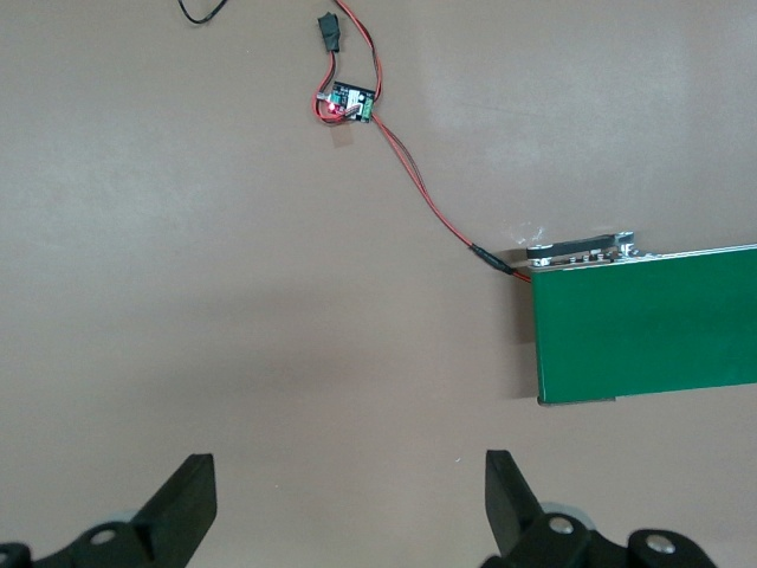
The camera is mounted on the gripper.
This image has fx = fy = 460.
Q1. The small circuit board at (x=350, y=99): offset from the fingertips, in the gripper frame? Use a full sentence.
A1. The fingertips will meet the small circuit board at (x=350, y=99) after a gripper-frame move of 2.6 cm to the left, 24.4 cm up and 37.5 cm forward.

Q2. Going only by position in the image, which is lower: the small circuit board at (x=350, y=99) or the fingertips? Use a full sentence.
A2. The fingertips are lower in the image.

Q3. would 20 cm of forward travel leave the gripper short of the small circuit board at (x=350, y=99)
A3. yes

